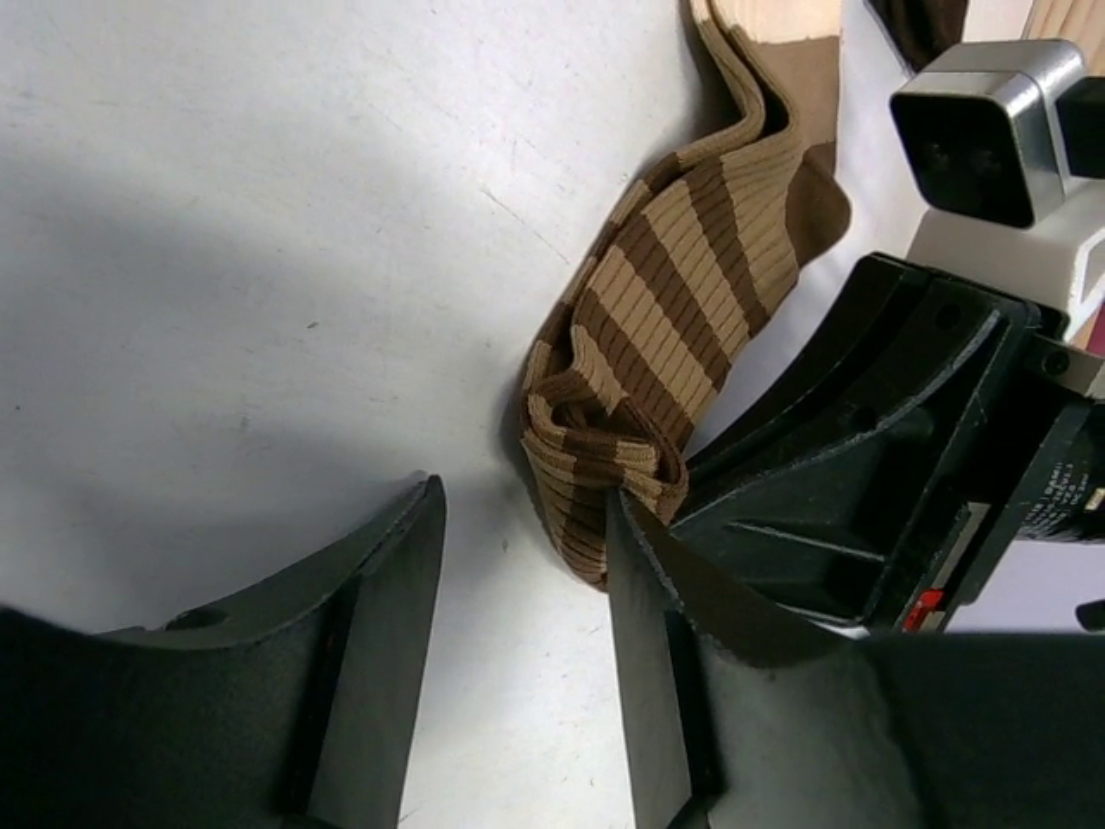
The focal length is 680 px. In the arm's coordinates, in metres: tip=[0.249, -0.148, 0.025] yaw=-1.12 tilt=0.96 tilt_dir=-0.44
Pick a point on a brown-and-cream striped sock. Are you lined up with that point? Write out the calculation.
Brown-and-cream striped sock: at (688, 268)
Going straight down, the gripper lands at: (469, 476)
Gap right in the image ~ 0.071 m
Gap up in the image ~ 0.043 m
Image right, in the arm's axes = (cos(yaw), sin(yaw)) = (cos(-1.12), sin(-1.12)) = (0.436, -0.900)
Image up, in the arm's axes = (-sin(yaw), cos(yaw)) = (0.900, 0.436)
Move = gap right * image right + gap up * image up = 0.071 * (0.436, -0.900) + 0.043 * (0.900, 0.436) = (0.070, -0.045) m
Goal = tip + move = (0.249, -0.148) + (0.070, -0.045) = (0.319, -0.193) m
Distance to move = sqrt(0.070**2 + (-0.045)**2) = 0.083 m
Lined up (within 0.02 m)? 0.083 >= 0.02, so no
